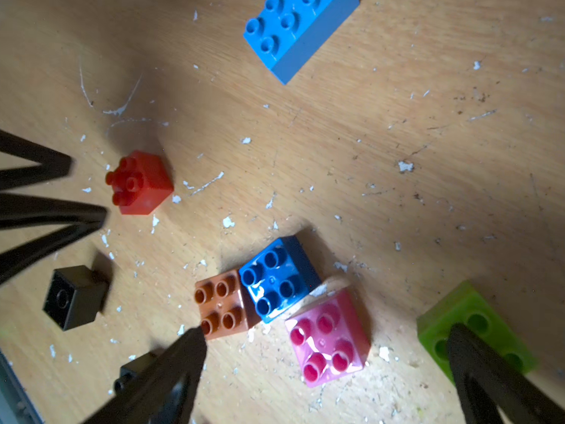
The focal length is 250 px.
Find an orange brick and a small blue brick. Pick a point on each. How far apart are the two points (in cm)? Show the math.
Orange brick: at (221, 305), depth ≈ 14.4 cm
Small blue brick: at (277, 278), depth ≈ 13.4 cm
Difference across the image ≈ 3.8 cm
Depth difference = 14.4 - 13.4 = 1.0 cm
Straight-line distance = √(difference across the image² + depth difference²) = √(3.8² + 1.0²) = 3.9 cm
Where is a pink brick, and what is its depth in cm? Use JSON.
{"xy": [327, 336], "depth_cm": 12.2}
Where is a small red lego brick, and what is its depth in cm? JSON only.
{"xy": [139, 182], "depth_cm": 17.2}
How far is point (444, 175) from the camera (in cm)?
12.8
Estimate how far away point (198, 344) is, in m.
0.093
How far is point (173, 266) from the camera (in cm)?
18.3
